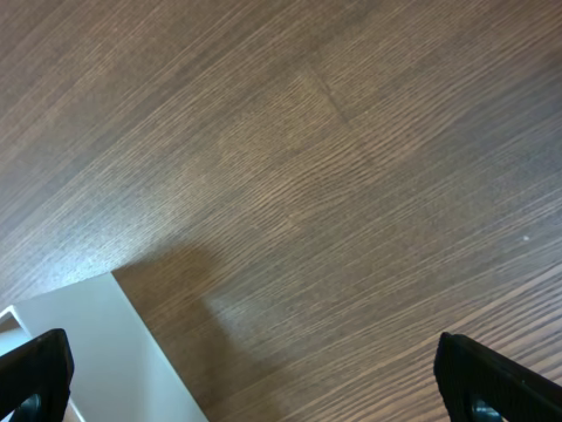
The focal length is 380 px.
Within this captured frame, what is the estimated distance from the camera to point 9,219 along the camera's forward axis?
345mm

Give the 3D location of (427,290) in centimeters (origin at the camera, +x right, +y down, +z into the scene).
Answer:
(10.8, 5.8, 28.5)

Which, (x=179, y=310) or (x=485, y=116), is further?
(x=179, y=310)

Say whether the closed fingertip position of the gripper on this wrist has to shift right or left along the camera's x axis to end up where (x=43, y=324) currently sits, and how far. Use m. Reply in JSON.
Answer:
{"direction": "left", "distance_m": 0.155}

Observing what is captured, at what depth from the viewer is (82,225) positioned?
332 millimetres

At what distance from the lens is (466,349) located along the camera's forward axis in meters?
0.086

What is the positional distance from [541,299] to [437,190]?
103mm

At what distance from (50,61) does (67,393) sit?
0.336m

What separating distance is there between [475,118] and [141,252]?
0.925ft

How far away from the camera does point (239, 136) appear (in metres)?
0.303

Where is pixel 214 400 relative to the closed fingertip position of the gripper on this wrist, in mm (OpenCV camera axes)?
(-51, 125, 223)

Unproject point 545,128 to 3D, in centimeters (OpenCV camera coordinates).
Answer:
(18.0, -5.7, 26.6)

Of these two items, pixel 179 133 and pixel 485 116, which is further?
pixel 179 133

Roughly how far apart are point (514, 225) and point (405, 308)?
9.6cm

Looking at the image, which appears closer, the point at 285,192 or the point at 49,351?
the point at 49,351

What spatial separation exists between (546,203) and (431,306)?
0.106 m

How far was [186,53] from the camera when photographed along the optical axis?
307 millimetres

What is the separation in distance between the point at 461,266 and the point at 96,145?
12.27 inches

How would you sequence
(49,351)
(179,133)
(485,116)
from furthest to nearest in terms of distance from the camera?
(179,133) → (485,116) → (49,351)

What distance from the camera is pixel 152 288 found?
323 mm

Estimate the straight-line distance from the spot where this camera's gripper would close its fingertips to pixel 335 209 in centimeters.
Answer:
20.7

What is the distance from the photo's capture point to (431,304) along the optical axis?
284 mm

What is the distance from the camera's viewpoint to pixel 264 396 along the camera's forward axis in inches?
12.22

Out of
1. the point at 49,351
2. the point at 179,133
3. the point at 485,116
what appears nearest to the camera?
the point at 49,351

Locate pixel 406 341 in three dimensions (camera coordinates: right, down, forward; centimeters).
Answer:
(9.4, 9.8, 28.9)

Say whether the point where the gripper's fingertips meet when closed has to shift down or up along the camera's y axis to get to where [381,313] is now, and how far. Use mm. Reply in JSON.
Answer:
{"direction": "down", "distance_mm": 43}

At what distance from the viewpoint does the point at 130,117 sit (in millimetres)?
319
